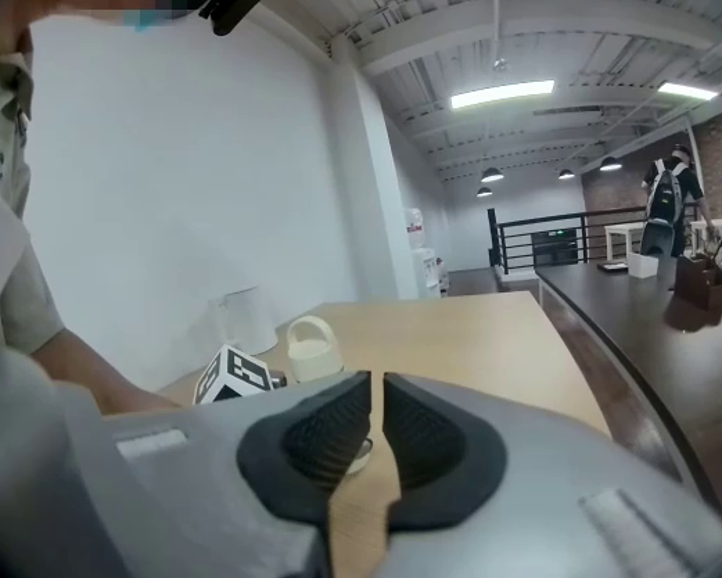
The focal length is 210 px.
I need the depth offset of the surface at (272, 294) relative to the surface at (212, 351), please.
About 24 cm.
distance from camera to the surface at (427, 146)?
About 372 cm.
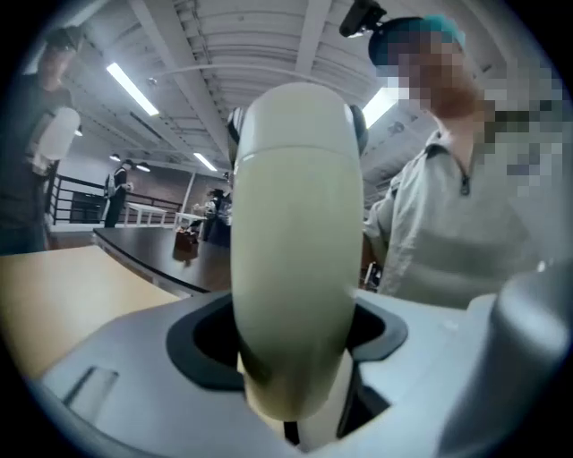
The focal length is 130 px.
distance from camera to the surface at (243, 105)?
About 174 cm.
